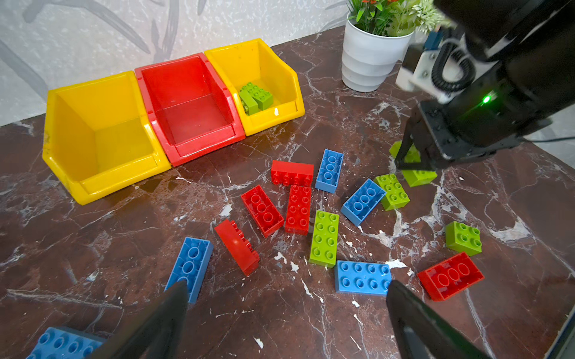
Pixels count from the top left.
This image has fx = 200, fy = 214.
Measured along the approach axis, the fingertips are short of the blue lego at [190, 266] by 11.0 centimeters.
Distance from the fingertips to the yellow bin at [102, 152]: 41.1 centimeters.
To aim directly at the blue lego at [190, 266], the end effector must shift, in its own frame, down.
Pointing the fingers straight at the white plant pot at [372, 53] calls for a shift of 16.4 centimeters right and 11.4 centimeters up.
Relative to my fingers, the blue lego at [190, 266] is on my left.
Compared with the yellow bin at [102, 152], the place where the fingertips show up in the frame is lower.
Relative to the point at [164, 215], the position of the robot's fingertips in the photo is lower.
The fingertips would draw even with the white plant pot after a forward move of 37.9 centimeters.
